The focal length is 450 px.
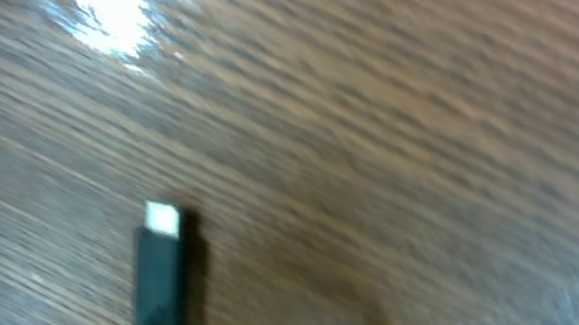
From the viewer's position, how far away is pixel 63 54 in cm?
9.4

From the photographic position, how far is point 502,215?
0.09m

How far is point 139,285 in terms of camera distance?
0.323ft

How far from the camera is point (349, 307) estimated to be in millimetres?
96

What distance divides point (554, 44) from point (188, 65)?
7.0 centimetres

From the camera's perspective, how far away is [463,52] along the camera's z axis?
8.7 centimetres

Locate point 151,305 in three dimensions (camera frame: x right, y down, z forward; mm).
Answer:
(-32, 33, 98)

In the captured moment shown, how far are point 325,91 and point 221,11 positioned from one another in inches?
1.02

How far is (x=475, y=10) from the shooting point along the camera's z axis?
0.09m

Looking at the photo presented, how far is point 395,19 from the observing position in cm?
8.7

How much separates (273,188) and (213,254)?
0.02 meters

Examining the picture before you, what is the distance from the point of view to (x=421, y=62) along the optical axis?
0.289ft

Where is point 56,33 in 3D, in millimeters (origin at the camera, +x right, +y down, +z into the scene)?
(-49, -27, 93)

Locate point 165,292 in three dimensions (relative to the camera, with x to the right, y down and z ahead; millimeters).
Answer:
(-28, 29, 97)

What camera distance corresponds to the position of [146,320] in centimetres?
9.9

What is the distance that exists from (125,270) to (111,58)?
4.7cm

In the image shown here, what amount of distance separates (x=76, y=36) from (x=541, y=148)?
9.6 cm
